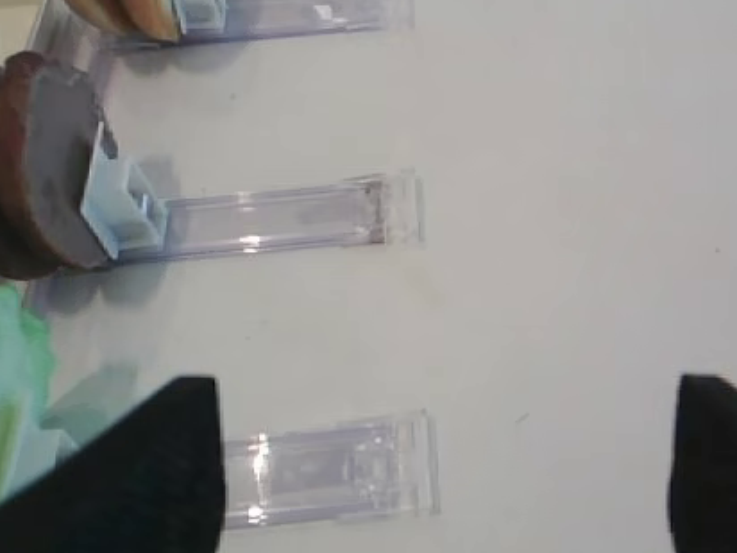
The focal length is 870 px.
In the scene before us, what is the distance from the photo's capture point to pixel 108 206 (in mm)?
383

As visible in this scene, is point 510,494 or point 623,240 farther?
point 623,240

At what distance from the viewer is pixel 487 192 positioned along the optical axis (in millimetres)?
405

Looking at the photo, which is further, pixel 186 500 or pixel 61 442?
pixel 61 442

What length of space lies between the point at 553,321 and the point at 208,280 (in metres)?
0.15

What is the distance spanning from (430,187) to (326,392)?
0.375 feet

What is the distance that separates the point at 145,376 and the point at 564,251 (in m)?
0.18

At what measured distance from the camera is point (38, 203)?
0.34 metres

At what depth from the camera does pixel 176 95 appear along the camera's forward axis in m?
0.47

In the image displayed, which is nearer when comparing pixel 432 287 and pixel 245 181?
pixel 432 287

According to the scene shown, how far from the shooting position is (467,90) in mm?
446

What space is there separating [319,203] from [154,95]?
0.403ft

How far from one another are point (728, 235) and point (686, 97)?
87 millimetres

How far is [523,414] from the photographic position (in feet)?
1.11

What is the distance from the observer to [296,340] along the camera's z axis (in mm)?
372

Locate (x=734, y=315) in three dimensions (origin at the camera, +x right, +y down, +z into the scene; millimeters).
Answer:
(150, 16, 349)

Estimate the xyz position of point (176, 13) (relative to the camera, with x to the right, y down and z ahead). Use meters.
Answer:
(-0.100, -0.138, 0.466)

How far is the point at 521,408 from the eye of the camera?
34.0 centimetres

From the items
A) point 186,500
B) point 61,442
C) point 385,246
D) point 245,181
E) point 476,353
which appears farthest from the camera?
point 245,181

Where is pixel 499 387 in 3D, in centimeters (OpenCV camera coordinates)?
(5.2, 4.4, 34.6)

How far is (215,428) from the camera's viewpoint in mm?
123

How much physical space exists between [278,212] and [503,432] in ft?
0.50

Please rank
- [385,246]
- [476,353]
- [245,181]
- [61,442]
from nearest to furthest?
[61,442]
[476,353]
[385,246]
[245,181]
